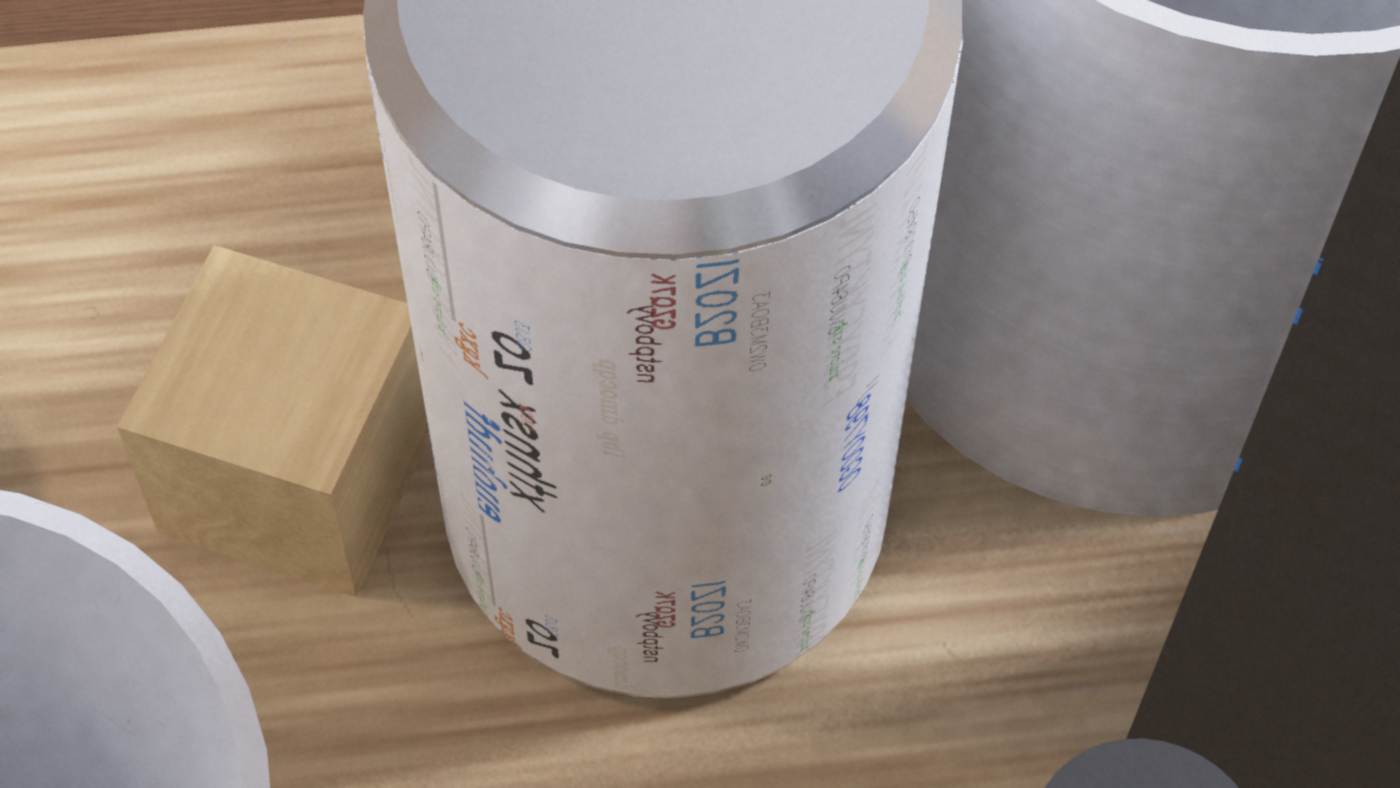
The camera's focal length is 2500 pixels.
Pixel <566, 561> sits 32.5 centimeters from the camera.
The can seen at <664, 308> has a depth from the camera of 26.8 centimeters.
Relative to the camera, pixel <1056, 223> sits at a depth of 32.2 centimeters.
